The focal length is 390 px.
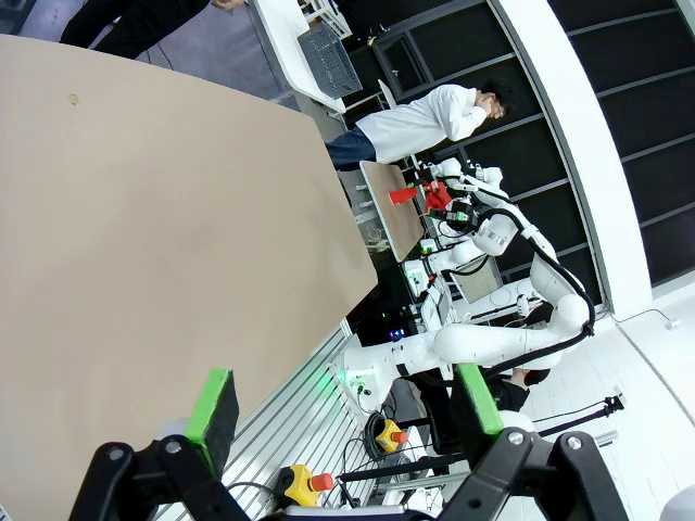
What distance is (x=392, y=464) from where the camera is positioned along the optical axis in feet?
3.647

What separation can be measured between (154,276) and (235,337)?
162 mm

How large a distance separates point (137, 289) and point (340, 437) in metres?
0.757

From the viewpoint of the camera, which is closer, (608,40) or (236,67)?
(236,67)

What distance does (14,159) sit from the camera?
0.990 feet

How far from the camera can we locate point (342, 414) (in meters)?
1.052

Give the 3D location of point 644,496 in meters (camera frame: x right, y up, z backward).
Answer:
(1.660, -1.283, -1.458)

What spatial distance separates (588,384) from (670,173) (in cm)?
254.9

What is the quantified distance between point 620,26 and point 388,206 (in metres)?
3.625

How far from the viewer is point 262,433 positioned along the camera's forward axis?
0.732m

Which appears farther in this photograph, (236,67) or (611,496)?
(236,67)

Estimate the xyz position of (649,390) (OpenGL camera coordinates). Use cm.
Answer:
(228.2, -93.1, -223.6)

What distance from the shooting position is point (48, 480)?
0.241 metres

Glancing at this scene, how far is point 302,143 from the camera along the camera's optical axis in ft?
3.511

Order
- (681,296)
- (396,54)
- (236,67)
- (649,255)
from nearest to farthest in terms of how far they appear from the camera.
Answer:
(236,67) < (681,296) < (649,255) < (396,54)

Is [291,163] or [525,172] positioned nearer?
[291,163]

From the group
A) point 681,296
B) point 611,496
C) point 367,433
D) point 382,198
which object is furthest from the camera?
point 681,296

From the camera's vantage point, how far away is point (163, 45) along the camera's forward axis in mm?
1931

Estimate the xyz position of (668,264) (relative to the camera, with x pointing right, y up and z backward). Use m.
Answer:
(3.609, 0.024, -3.376)

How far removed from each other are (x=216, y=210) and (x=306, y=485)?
55.0 centimetres

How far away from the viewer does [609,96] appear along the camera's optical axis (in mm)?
3243

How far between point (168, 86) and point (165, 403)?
1.686 feet

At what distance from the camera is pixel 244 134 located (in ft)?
2.576
